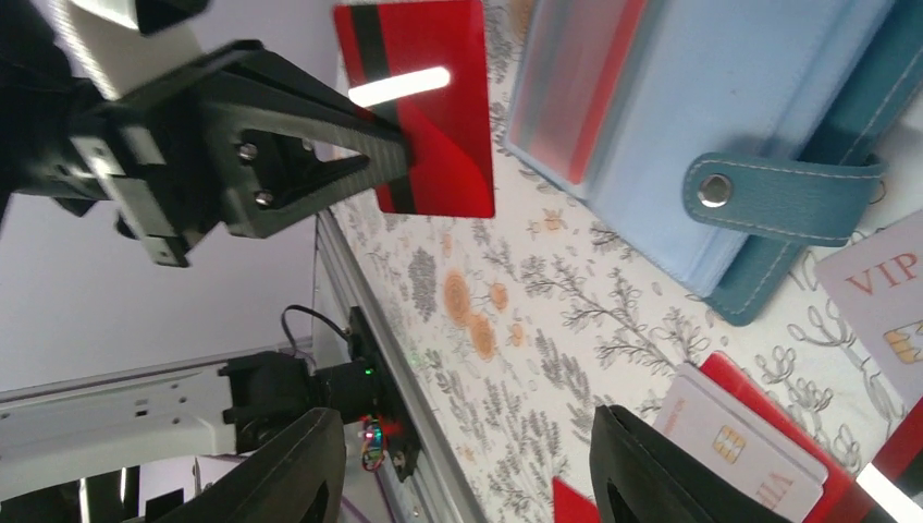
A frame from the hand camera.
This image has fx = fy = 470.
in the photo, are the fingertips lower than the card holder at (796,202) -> yep
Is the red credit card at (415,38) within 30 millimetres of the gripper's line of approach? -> nope
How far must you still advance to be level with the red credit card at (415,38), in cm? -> ~10.7 centimetres
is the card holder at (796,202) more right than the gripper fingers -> yep
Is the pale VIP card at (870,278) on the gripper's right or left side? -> right
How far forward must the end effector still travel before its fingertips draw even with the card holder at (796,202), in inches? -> ~1.9 inches
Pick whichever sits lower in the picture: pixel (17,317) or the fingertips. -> the fingertips
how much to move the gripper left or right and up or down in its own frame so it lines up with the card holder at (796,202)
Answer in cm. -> right: 8.5 centimetres and up: 3.4 centimetres
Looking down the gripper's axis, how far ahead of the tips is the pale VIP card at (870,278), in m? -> ~0.042 metres
